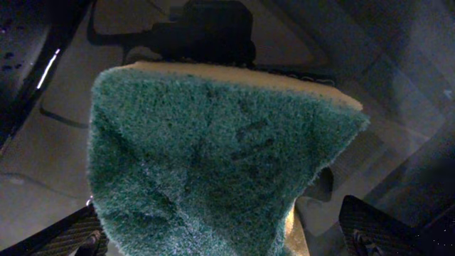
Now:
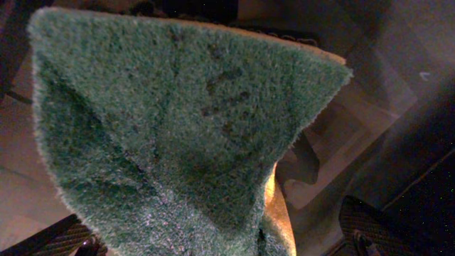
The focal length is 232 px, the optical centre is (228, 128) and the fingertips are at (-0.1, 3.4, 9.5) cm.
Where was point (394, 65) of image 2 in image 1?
[414, 82]
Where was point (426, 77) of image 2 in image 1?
[452, 96]
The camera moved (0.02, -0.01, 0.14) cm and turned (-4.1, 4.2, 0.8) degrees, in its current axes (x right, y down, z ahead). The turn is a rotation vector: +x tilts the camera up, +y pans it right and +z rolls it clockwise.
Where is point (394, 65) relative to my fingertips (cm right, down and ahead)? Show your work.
Same point in image 1: (414, 82)
Lens distortion: small
Corrected for the turn = (414, 82) rotated by (4.1, -4.2, -0.8) degrees = (390, 65)
Parallax in x = 390 - 394 = -4 px, too small to triangulate
Depth ≈ 8.8 cm
Right of the camera = (x - centre x) × depth / focal length = (394 - 228) × 8.8 / 232 = 6.3 cm
Down from the camera = (y - centre y) × depth / focal length = (65 - 128) × 8.8 / 232 = -2.4 cm
Offset = (right, down, depth) - fingertips = (6.3, -2.4, 8.8) - (-0.1, 3.4, 9.5) = (6.4, -5.8, -0.7) cm
If I closed now, would that point be between the fingertips? no
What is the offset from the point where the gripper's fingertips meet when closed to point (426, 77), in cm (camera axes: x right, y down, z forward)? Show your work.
Same point in image 1: (452, 96)
Lens distortion: small
Corrected for the turn = (452, 96) rotated by (4.1, -4.2, -0.8) degrees = (423, 79)
Parallax in x = 423 - 426 = -3 px, too small to triangulate
Depth ≈ 9.2 cm
Right of the camera = (x - centre x) × depth / focal length = (426 - 228) × 9.2 / 232 = 7.9 cm
Down from the camera = (y - centre y) × depth / focal length = (77 - 128) × 9.2 / 232 = -2.0 cm
Offset = (right, down, depth) - fingertips = (7.9, -2.0, 9.2) - (-0.1, 3.4, 9.5) = (8.0, -5.4, -0.3) cm
If I closed now, would that point be between the fingertips? no
